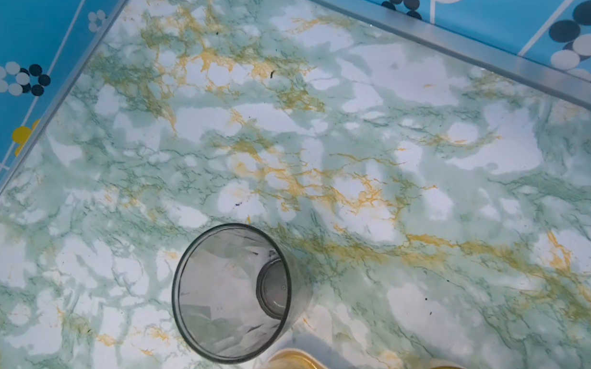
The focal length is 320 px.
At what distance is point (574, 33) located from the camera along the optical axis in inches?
12.22

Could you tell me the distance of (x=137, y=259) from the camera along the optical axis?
1.278ft

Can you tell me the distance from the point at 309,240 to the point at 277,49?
23.0 centimetres

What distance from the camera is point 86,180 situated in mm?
438

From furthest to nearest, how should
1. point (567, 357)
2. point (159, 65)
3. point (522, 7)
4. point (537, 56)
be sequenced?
1. point (159, 65)
2. point (537, 56)
3. point (522, 7)
4. point (567, 357)

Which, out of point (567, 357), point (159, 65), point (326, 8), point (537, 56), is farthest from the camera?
point (159, 65)

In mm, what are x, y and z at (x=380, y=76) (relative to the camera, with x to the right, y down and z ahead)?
(97, -114, 372)

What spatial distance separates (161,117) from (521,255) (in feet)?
1.427

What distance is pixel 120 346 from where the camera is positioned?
1.200 ft

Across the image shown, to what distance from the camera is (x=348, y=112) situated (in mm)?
370

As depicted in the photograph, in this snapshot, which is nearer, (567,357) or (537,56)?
(567,357)

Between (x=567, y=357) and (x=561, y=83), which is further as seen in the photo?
(x=561, y=83)

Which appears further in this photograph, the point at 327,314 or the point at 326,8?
the point at 326,8

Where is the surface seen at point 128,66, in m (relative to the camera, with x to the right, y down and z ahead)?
(-0.235, -0.155, 0.469)

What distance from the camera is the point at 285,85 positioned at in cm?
39.9

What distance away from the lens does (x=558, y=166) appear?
0.998ft

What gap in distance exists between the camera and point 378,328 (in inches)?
12.02

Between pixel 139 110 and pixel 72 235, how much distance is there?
0.177 meters

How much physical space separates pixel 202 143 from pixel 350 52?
0.207 metres

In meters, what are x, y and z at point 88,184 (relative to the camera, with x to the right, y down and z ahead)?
(-0.275, 0.001, 0.435)

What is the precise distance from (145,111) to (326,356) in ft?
1.202

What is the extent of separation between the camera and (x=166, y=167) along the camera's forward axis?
41.2 cm

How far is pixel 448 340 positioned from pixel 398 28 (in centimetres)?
32.6
